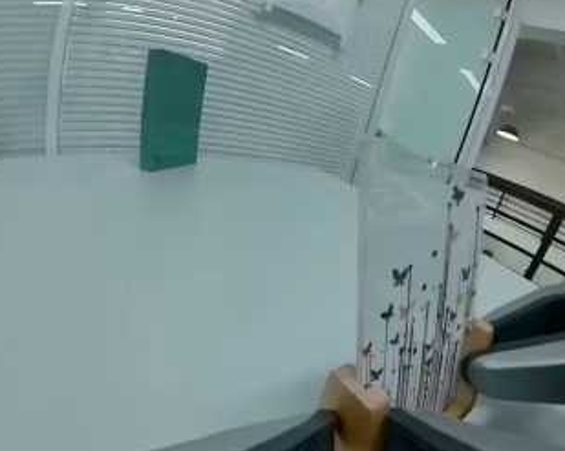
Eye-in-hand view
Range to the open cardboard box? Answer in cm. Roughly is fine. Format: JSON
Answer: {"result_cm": null}
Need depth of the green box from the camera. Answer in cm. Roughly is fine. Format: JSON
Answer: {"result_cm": 64}
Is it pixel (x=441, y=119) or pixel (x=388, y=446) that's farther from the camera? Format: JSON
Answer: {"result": "pixel (x=441, y=119)"}
